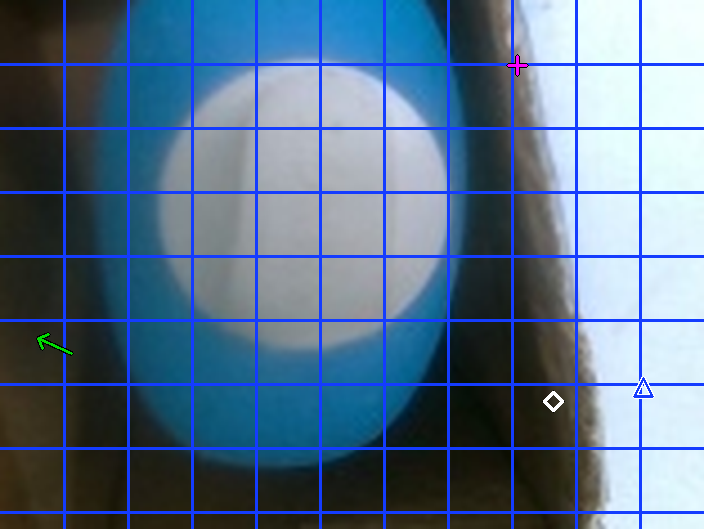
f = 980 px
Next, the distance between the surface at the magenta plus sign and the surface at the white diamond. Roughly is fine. 5 centimetres.
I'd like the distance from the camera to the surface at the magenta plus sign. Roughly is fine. 14 centimetres.
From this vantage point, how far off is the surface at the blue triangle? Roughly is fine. 34 centimetres.
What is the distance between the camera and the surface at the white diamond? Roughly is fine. 16 centimetres.
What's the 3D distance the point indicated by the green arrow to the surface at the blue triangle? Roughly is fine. 22 centimetres.
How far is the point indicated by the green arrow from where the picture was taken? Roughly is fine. 20 centimetres.
